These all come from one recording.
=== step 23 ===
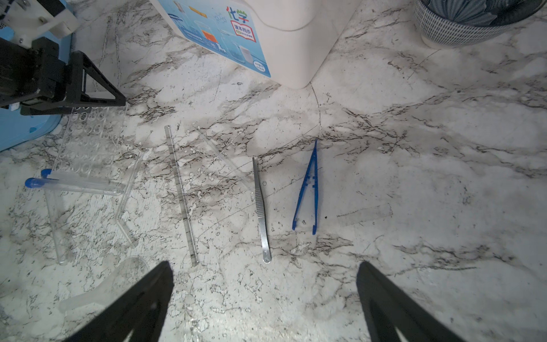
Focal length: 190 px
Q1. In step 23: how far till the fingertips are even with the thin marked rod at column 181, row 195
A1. 15.9 cm

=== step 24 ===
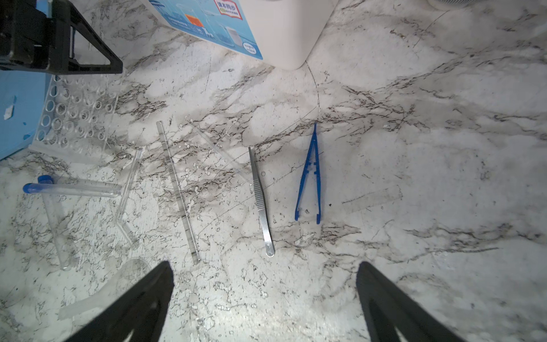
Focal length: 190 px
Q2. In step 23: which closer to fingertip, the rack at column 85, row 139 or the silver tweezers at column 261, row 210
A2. the silver tweezers

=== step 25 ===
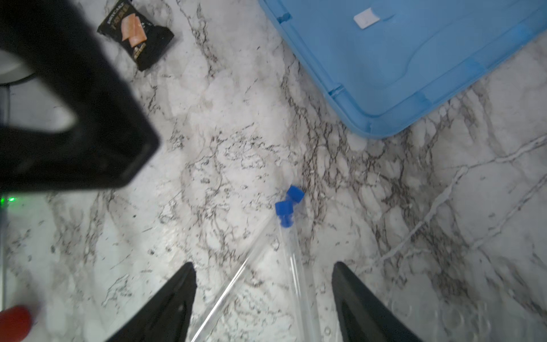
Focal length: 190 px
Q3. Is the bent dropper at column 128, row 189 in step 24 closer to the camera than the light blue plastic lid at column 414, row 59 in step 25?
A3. no

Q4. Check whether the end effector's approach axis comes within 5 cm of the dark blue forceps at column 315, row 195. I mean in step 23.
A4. no

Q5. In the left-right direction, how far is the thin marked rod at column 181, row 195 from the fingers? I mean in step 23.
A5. left: 11.4 cm

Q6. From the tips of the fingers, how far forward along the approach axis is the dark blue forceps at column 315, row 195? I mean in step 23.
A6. 12.5 cm

